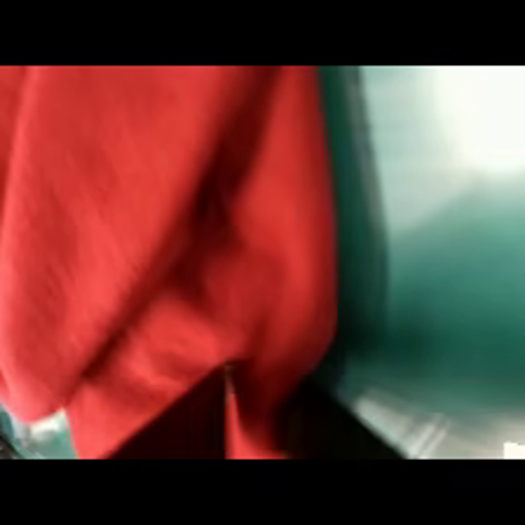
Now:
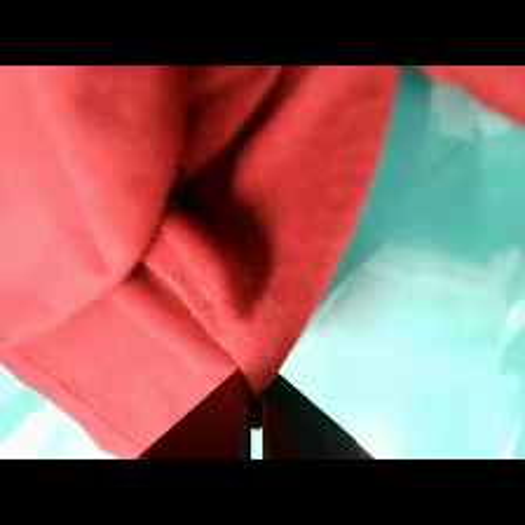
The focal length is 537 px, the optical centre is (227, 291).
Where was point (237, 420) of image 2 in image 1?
on the gripper
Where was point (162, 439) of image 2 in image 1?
on the gripper
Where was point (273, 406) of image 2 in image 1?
on the gripper
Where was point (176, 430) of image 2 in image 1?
on the gripper
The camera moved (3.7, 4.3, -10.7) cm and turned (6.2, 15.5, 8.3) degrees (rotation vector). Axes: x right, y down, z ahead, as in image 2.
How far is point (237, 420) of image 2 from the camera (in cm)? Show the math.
Same point in image 1: it moves with the camera, so can't triangulate
Depth ≈ 12.7 cm
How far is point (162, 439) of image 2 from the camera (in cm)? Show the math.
Same point in image 1: it moves with the camera, so can't triangulate
Depth ≈ 11.6 cm
